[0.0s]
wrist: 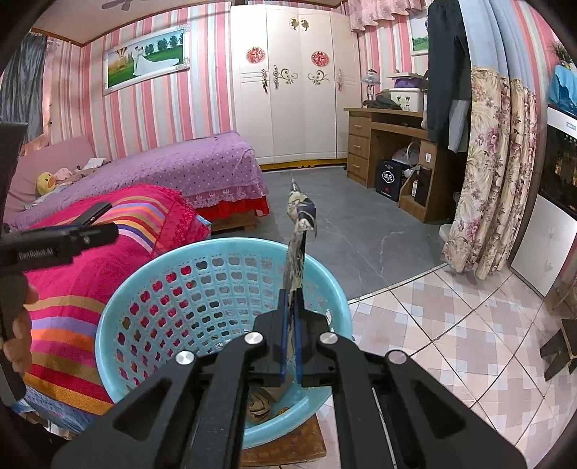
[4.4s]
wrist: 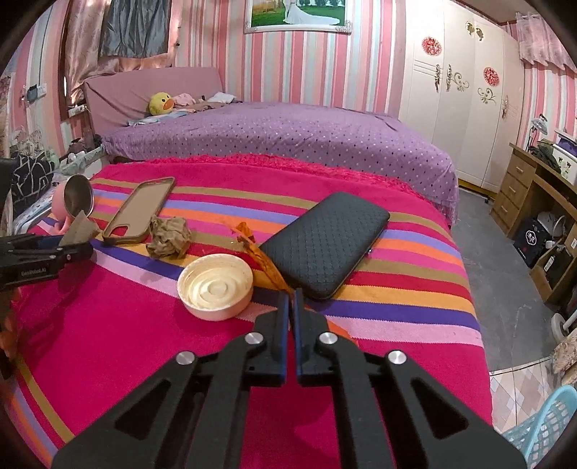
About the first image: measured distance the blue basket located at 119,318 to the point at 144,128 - 3.2 m
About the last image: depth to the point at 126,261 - 0.2 m
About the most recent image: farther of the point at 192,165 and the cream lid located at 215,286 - The point at 192,165
